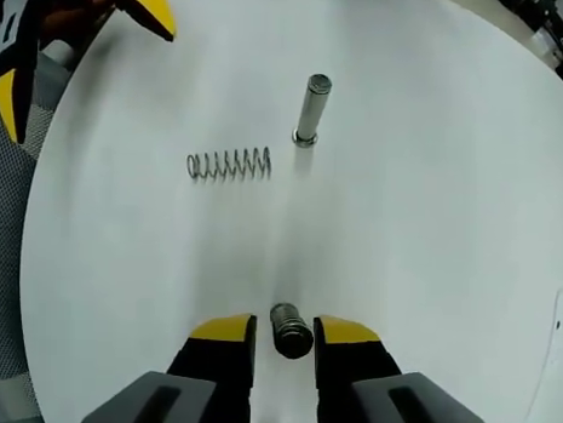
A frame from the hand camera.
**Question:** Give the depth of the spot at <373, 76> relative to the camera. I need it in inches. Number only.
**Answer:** 7.3

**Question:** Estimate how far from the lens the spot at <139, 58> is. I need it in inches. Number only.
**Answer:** 7.1

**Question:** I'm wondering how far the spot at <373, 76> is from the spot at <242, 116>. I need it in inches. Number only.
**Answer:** 4.5

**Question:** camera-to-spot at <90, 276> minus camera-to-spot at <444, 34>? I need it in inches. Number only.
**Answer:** -2.8

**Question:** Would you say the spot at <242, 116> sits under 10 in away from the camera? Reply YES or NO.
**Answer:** YES

